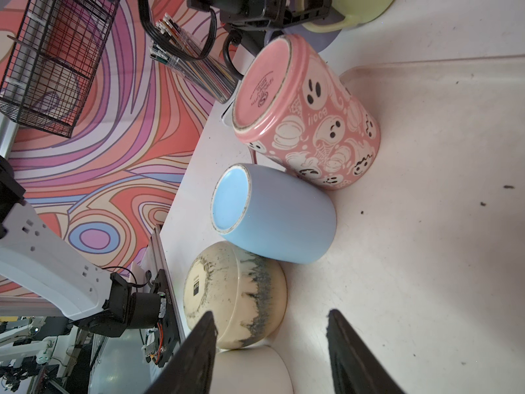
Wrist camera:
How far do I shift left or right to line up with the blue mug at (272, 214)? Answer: right 0.6 centimeters
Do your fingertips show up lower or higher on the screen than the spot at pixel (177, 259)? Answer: lower
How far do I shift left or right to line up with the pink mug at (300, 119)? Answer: right 2.6 centimeters
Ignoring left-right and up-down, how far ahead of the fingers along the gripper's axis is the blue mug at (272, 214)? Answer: around 8.8 centimeters
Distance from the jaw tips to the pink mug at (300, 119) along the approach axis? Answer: around 9.9 centimeters
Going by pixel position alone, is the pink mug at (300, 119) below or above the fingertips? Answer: above
